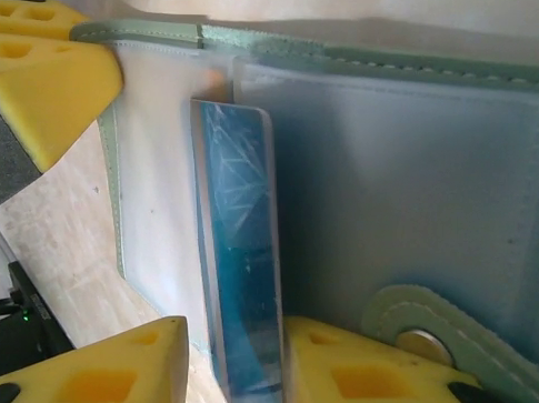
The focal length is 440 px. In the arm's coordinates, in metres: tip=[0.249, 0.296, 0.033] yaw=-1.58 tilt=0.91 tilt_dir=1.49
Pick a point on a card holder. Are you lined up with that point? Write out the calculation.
Card holder: at (411, 157)
Where the gripper would land, going straight down: (235, 337)
Offset right in the image ~ 0.022 m
Offset up in the image ~ 0.043 m
Image right, in the arm's axes = (cos(yaw), sin(yaw)) = (cos(-1.58), sin(-1.58)) = (-0.009, -1.000)
Image up, in the arm's axes = (-sin(yaw), cos(yaw)) = (1.000, -0.009)
Move = offset right * image right + offset up * image up = 0.022 * (-0.009, -1.000) + 0.043 * (1.000, -0.009) = (0.043, -0.022) m
Target = tip + move = (0.249, 0.296) + (0.043, -0.022) = (0.292, 0.274) m
Length of the move = sqrt(0.043**2 + (-0.022)**2) = 0.048 m
Lined up (within 0.02 m)? 0.048 >= 0.02, so no
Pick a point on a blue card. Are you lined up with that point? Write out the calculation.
Blue card: at (238, 233)
Where the gripper would land, going straight down: (235, 337)
Offset right in the image ~ 0.000 m
Offset up in the image ~ 0.025 m
Image right, in the arm's axes = (cos(yaw), sin(yaw)) = (cos(-1.58), sin(-1.58)) = (-0.009, -1.000)
Image up, in the arm's axes = (-sin(yaw), cos(yaw)) = (1.000, -0.009)
Move = offset right * image right + offset up * image up = 0.000 * (-0.009, -1.000) + 0.025 * (1.000, -0.009) = (0.025, 0.000) m
Target = tip + move = (0.249, 0.296) + (0.025, 0.000) = (0.274, 0.296) m
Length of the move = sqrt(0.025**2 + 0.000**2) = 0.025 m
Lined up (within 0.02 m)? 0.025 >= 0.02, so no
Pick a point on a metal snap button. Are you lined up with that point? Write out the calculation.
Metal snap button: at (423, 344)
Where the gripper would land, going straight down: (235, 337)
Offset right in the image ~ 0.033 m
Offset up in the image ~ 0.013 m
Image right, in the arm's axes = (cos(yaw), sin(yaw)) = (cos(-1.58), sin(-1.58)) = (-0.009, -1.000)
Image up, in the arm's axes = (-sin(yaw), cos(yaw)) = (1.000, -0.009)
Move = offset right * image right + offset up * image up = 0.033 * (-0.009, -1.000) + 0.013 * (1.000, -0.009) = (0.013, -0.033) m
Target = tip + move = (0.249, 0.296) + (0.013, -0.033) = (0.262, 0.263) m
Length of the move = sqrt(0.013**2 + (-0.033)**2) = 0.035 m
Lined up (within 0.02 m)? 0.035 >= 0.02, so no
